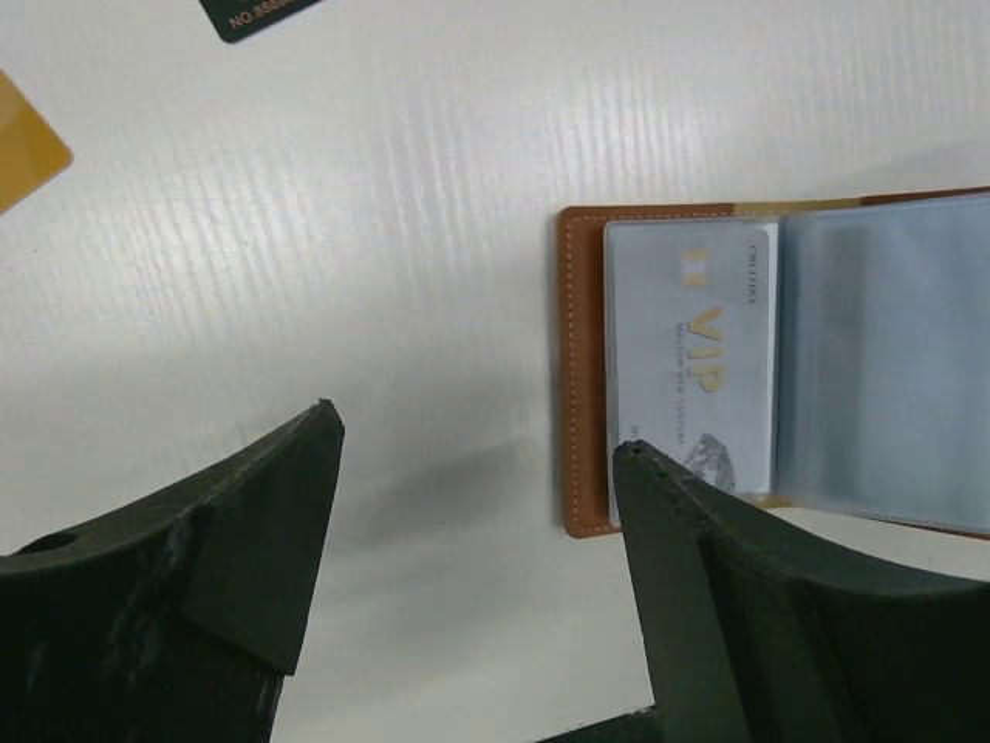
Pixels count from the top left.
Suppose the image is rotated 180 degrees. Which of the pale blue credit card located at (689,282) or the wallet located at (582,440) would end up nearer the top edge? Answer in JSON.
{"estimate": "the wallet"}
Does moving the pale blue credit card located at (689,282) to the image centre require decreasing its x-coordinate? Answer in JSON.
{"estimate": "yes"}
